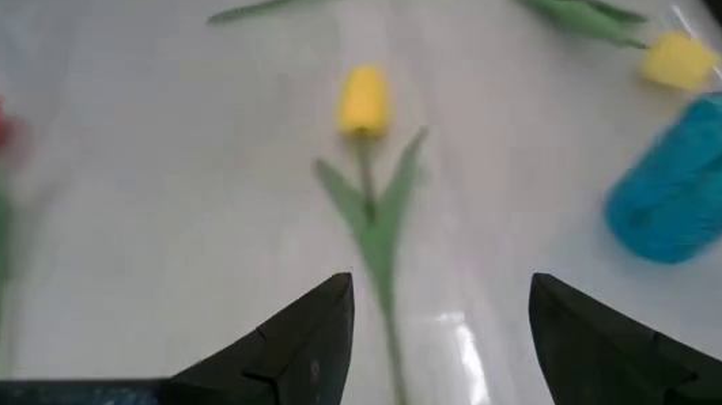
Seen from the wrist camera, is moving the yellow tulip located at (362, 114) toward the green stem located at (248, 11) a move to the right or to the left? left
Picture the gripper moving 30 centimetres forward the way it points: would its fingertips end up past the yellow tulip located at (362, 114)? Yes.
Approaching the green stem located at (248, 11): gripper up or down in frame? up
